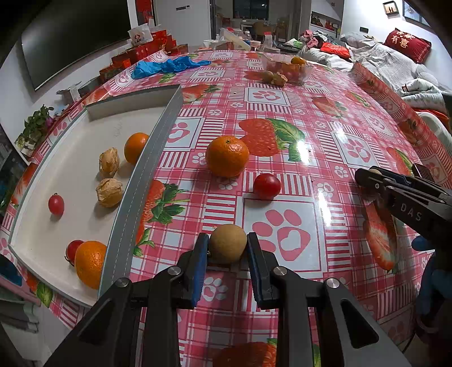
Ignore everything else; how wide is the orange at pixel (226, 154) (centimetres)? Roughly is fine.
To grasp the orange at pixel (226, 154), the gripper must open about 4 cm.
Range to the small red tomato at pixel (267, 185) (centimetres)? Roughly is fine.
The range from the camera to the small red tomato at pixel (267, 185) is 14 cm.
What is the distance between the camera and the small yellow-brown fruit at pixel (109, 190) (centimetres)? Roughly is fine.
In camera coordinates, the small yellow-brown fruit at pixel (109, 190) has a depth of 13 cm.
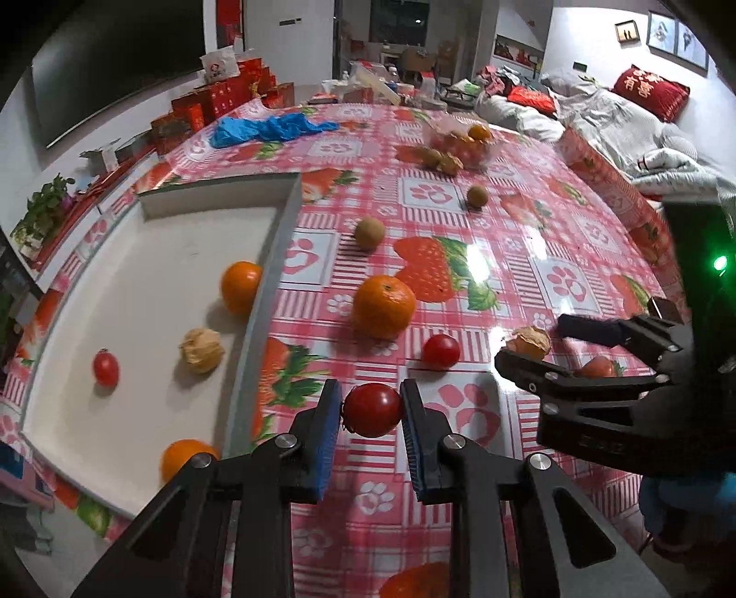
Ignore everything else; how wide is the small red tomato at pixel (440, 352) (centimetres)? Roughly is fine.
To grasp the small red tomato at pixel (440, 352), the gripper must open about 2 cm.
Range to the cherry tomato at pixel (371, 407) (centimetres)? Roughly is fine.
The range from the camera to the cherry tomato at pixel (371, 407) is 11 cm.
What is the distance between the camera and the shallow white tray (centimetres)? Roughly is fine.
In camera coordinates, the shallow white tray has a depth of 19 cm.
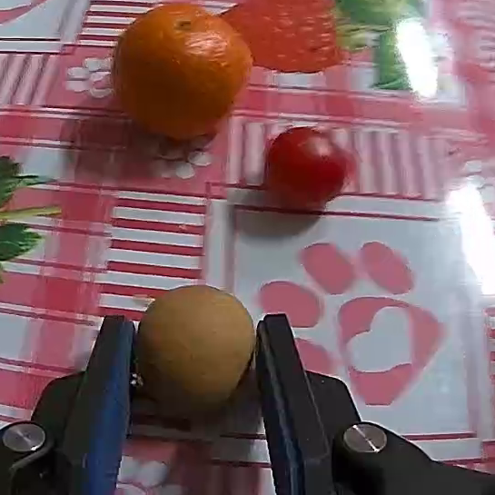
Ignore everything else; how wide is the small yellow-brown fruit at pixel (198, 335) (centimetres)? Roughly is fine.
To grasp the small yellow-brown fruit at pixel (198, 335), the gripper must open about 2 cm.
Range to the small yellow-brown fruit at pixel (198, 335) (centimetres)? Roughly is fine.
The range from the camera to the small yellow-brown fruit at pixel (198, 335) is 10 cm.
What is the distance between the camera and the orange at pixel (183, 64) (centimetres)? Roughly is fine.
In camera coordinates, the orange at pixel (183, 64) has a depth of 14 cm.
